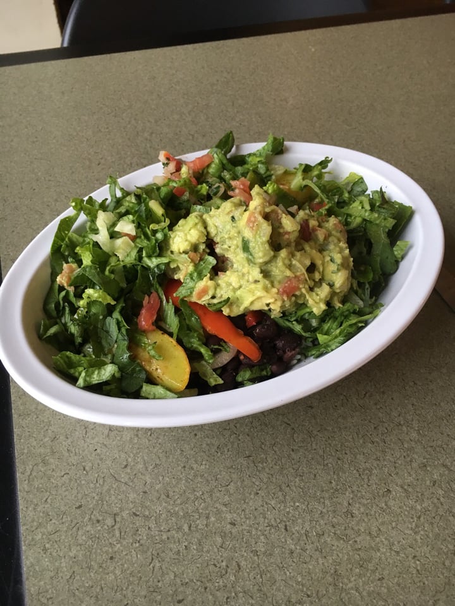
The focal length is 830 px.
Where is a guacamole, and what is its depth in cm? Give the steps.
Pixel: (262, 256)
Endpoints: (165, 245), (351, 266)
Span in the image = sqrt((351 - 165)^2 + (266 - 245)^2) = 187 px
Physical span: about 9.5 cm
Distance from the camera = focal length * physical span / span in the image = 830 * 9.5 / 187 = 42.2 cm
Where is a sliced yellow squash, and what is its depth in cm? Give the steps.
Pixel: (168, 362)
Endpoints: (145, 333), (186, 386)
Span in the image = sqrt((186 - 145)^2 + (386 - 333)^2) = 67 px
Physical span: about 3.4 cm
Distance from the camera = focal length * physical span / span in the image = 830 * 3.4 / 67 = 42.1 cm
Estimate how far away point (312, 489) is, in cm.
41.0
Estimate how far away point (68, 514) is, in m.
0.414
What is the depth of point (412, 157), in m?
0.585
